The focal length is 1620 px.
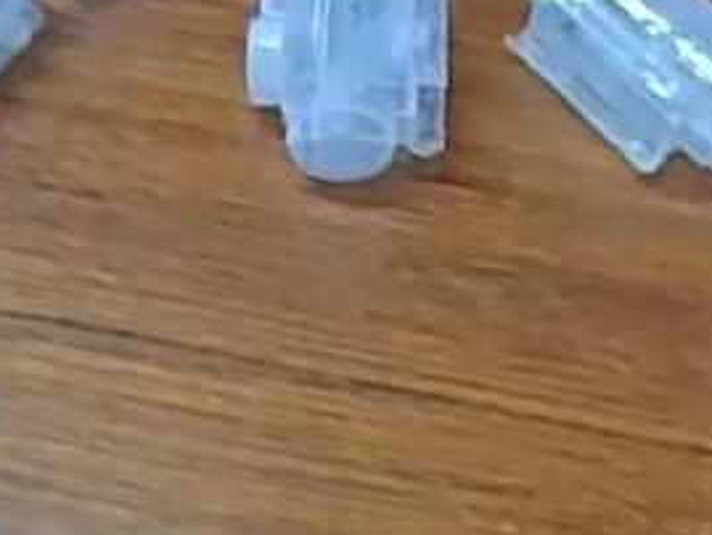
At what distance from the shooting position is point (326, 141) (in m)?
0.360

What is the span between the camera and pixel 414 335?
344mm

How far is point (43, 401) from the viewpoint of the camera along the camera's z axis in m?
0.325

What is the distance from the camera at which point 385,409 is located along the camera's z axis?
0.331m

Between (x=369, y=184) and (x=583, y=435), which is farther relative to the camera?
(x=369, y=184)

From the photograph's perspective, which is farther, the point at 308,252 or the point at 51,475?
the point at 308,252

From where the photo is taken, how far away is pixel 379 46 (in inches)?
14.32

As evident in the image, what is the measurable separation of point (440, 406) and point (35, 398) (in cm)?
8.2

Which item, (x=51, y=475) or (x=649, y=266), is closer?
(x=51, y=475)

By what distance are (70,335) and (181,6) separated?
10.5 centimetres

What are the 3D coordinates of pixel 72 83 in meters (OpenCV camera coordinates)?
(-0.067, -0.043, 0.383)

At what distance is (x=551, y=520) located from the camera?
318 millimetres

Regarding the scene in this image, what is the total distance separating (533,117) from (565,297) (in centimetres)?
5.4

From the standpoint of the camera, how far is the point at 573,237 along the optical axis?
36.6 cm

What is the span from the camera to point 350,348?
1.119 feet

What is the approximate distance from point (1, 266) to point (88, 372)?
0.110ft

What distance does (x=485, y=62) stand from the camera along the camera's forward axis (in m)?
0.396

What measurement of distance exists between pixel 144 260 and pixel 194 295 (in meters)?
0.014

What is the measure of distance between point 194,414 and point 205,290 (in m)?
0.033

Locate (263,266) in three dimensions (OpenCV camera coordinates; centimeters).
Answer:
(-2.0, 0.0, 35.5)

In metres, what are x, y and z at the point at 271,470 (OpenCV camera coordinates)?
(-0.017, 0.040, 0.320)
